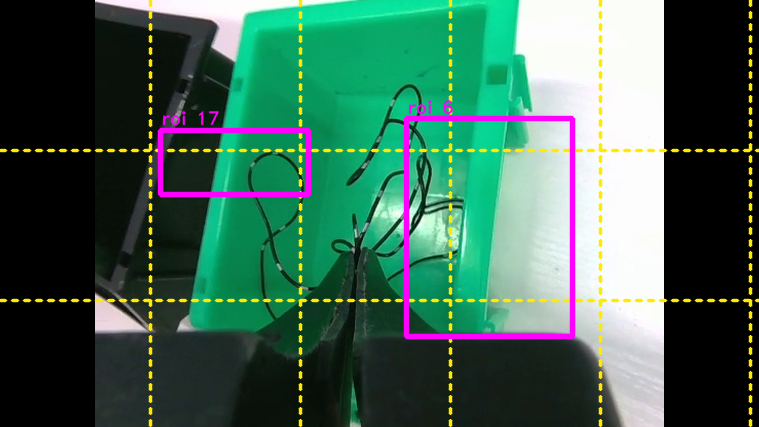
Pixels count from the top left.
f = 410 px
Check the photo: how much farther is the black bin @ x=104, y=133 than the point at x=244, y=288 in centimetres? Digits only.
8.5

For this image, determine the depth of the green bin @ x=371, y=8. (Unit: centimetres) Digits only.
15.6

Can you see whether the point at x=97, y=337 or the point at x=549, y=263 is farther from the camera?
point at x=549, y=263

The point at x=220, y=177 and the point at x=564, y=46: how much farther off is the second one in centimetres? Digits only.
2.7

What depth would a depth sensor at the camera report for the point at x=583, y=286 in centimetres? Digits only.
18.3

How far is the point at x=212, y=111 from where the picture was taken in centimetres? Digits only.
20.6

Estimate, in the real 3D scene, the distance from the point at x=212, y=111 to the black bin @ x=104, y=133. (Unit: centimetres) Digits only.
11.5

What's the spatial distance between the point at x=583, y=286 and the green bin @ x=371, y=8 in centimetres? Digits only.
15.0

